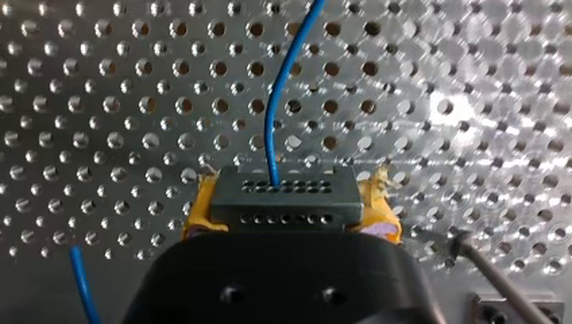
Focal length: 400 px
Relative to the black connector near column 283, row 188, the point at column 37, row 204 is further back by 5 inches.
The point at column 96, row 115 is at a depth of 9 inches.
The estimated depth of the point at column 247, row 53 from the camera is 8 inches.
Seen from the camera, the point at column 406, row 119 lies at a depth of 9 inches.
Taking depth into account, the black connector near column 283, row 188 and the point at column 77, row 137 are 6 inches apart.
